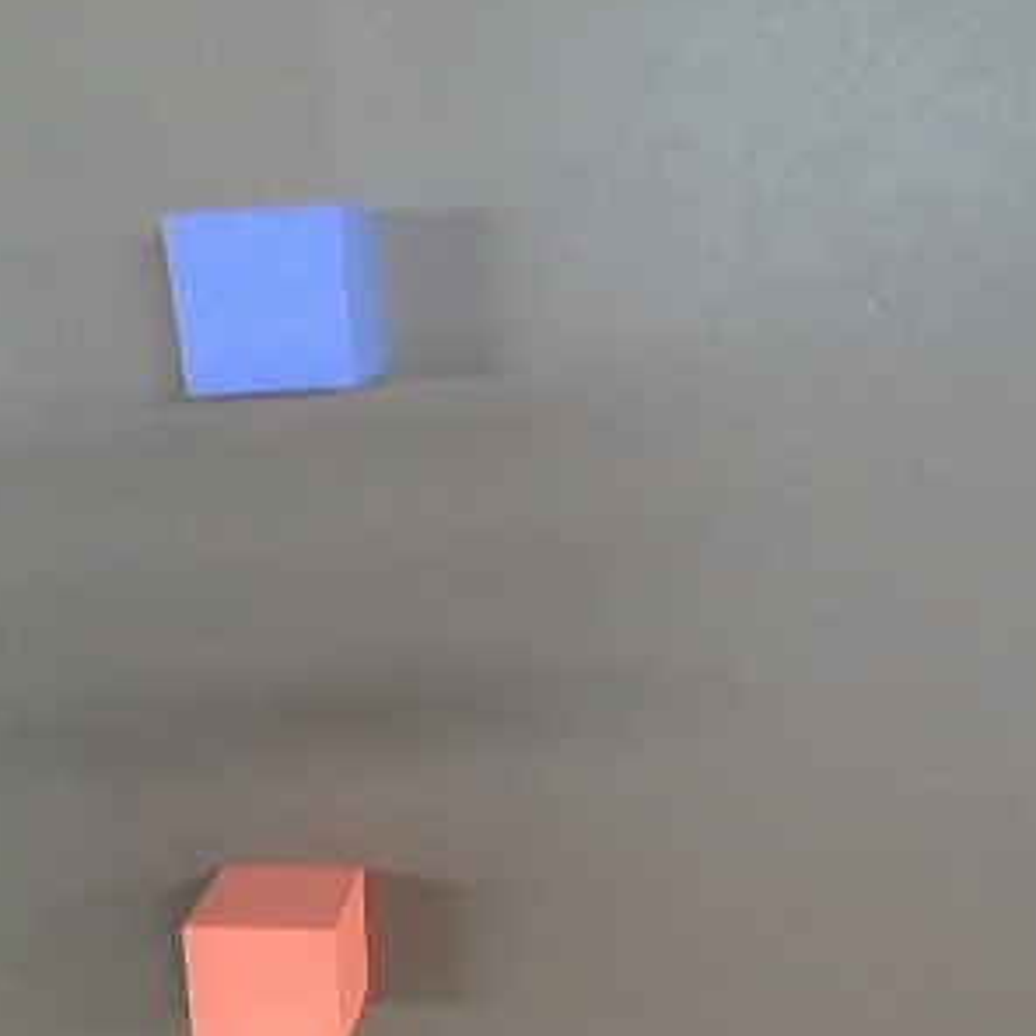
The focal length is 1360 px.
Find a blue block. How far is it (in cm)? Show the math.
Position in the image: (274, 288)
Edges: (269, 211), (279, 389)
Size in pixels = √((279 − 269)² + (389 − 211)²) = 178 px
Real size ≈ 5.7 cm
Distance = focal length × real size ÷ size in pixels = 1360 × 5.7 ÷ 178 = 43.6 cm
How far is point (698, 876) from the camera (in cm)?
58.4
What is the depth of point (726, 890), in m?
0.586
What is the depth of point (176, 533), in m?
0.541
